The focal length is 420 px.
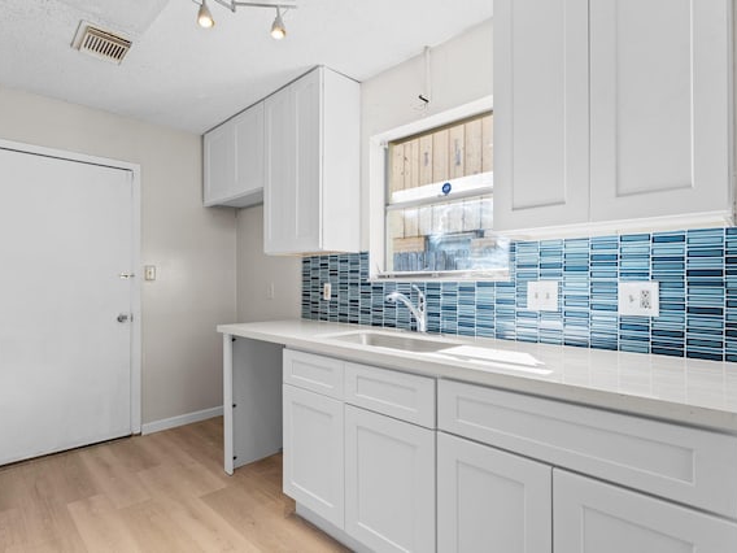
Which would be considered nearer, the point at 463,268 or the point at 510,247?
the point at 510,247

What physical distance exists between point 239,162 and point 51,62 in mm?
1195

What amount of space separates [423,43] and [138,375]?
118 inches

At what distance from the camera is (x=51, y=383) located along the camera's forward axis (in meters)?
2.77

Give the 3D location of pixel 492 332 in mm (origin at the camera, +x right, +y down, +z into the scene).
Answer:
(578, 264, 1975)

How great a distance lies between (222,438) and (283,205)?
182 centimetres

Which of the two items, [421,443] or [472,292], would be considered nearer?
[421,443]

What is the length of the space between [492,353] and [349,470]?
77cm

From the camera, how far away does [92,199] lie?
295cm

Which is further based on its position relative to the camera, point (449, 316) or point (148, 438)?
point (148, 438)

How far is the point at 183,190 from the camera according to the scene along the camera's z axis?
3446 millimetres

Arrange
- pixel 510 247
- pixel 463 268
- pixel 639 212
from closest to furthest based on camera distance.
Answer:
pixel 639 212 → pixel 510 247 → pixel 463 268

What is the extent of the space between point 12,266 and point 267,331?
5.92 feet

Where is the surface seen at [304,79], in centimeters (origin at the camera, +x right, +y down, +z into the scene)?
(-39, -119, 253)

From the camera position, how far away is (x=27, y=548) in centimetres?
182

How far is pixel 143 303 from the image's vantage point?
126 inches

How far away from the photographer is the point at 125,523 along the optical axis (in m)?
2.01

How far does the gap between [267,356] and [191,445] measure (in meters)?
0.95

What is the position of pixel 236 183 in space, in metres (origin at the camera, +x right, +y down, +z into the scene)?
(-0.99, -0.70, 3.13)

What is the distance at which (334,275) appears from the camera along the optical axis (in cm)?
281

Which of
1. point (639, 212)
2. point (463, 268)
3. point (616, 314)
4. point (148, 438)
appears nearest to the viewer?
point (639, 212)

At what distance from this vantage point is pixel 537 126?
1472mm

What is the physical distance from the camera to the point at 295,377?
2.03 m
